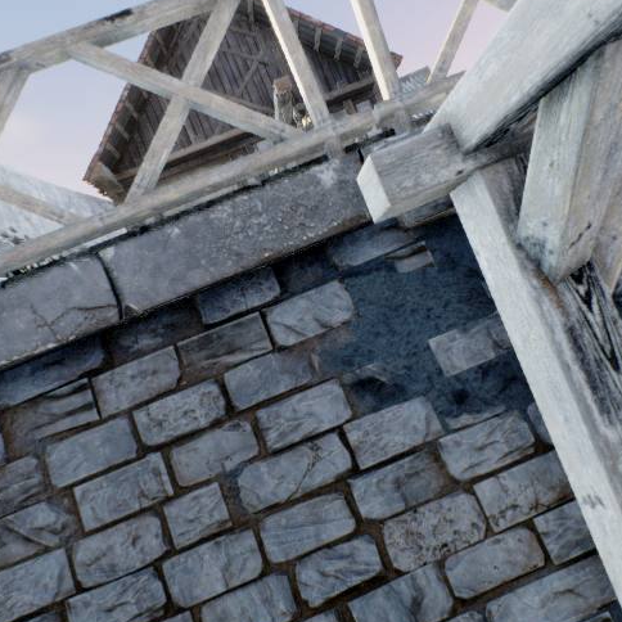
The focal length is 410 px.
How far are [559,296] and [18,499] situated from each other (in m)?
2.65

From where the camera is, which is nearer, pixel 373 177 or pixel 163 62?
pixel 373 177

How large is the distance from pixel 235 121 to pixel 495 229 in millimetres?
1494

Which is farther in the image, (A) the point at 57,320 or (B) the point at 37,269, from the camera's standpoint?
(B) the point at 37,269

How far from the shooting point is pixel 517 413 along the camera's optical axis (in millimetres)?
2158

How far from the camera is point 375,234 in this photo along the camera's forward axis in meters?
2.34

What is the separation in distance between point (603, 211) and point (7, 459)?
2.84 meters

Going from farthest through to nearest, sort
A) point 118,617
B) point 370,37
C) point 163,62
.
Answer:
point 163,62 > point 370,37 > point 118,617

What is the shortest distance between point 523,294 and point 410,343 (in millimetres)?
832

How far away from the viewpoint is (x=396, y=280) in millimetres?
2290

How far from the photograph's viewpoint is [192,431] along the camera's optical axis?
215cm

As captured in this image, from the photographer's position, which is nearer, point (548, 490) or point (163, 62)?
point (548, 490)

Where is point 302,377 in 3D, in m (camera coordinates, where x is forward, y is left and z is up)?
(2.20, 0.05, -0.35)

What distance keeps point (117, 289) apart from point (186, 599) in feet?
5.13

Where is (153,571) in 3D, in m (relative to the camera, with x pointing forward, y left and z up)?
(2.03, 0.78, -1.29)

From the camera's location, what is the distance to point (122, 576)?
6.64 feet

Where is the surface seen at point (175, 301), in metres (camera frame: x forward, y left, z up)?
(2.19, 0.73, 0.05)

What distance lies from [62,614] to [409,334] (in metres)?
2.23

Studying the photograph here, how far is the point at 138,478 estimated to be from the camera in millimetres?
2109

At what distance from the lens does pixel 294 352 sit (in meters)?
2.22

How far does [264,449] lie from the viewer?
6.99ft

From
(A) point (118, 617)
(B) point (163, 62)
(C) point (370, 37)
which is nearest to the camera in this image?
(A) point (118, 617)

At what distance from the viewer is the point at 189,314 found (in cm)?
226
